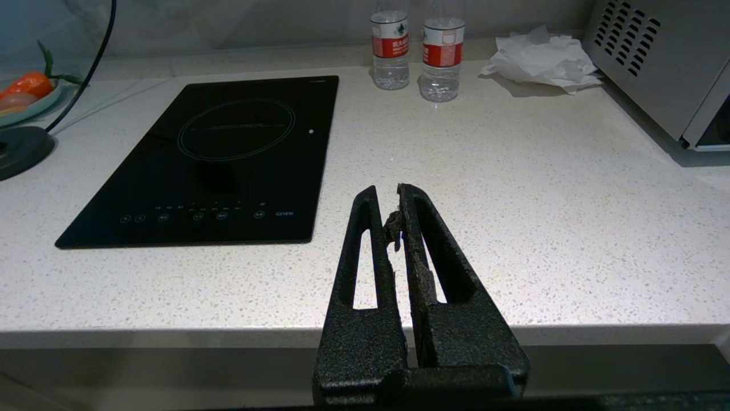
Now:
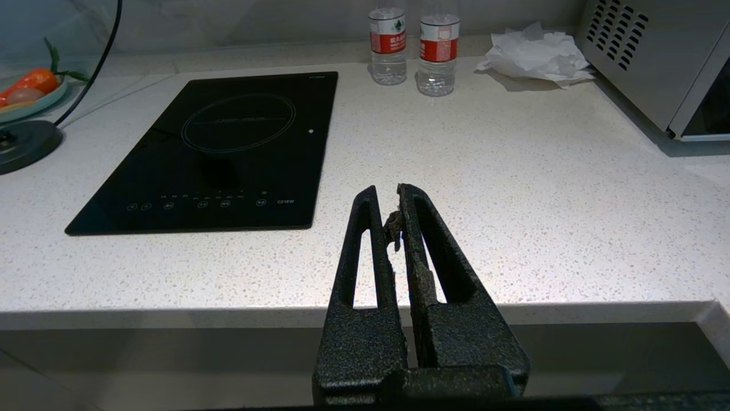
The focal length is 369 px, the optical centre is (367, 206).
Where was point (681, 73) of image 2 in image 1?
[696, 80]
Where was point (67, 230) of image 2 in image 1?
[57, 243]
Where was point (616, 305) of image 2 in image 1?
[632, 327]
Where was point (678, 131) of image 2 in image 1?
[692, 141]
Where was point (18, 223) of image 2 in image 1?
[7, 235]
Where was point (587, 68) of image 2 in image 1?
[595, 73]
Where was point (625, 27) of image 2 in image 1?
[635, 32]
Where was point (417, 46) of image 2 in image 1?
[420, 50]
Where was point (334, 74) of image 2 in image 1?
[335, 78]
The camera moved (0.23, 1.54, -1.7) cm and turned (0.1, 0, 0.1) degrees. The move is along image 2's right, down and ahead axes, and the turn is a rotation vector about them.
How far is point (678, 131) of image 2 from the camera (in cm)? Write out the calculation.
Same point in image 1: (692, 141)
Lens distortion: small
Without the rotation = (692, 141) rotated by (-0.1, 0, -0.1) degrees = (692, 141)
Parallax in x = 692 - 678 = 14 px
Pixels from centre = 692 - 367 = 325 px
Depth = (focal length * move right - pixels from centre * move ahead) / parallax = (369 * 0.23 - 325 * (-1.7)) / 14 = (84.87 - (-552.5)) / 14 = 637.37 / 14 = 45.5 cm
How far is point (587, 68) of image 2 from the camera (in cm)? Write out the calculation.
Same point in image 1: (595, 73)
Lens distortion: small
Without the rotation = (595, 73) rotated by (-0.1, 0, -0.1) degrees = (595, 73)
Parallax in x = 595 - 587 = 8 px, too small to triangulate
Depth by eye ≈ 65.2 cm
